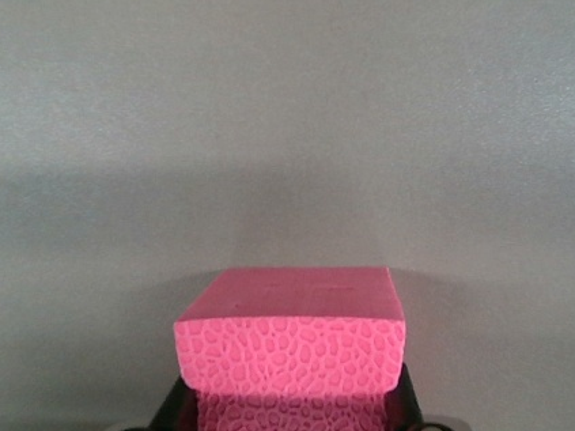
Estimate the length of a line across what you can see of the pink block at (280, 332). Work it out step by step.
Actual size ≈ 6.0 cm
Edge pixels: (176, 332), (404, 332)
Apparent size = 404 - 176 = 228 px
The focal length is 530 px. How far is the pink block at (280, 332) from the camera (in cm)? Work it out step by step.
Distance = focal length × actual size / apparent size = 530 × 6.0 / 228 = 13.9 cm
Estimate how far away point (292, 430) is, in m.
0.14
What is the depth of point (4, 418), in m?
0.20
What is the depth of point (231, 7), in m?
0.19
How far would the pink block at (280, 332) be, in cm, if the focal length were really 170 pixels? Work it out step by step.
Distance = focal length × actual size / apparent size = 170 × 6.0 / 228 = 4.5 cm
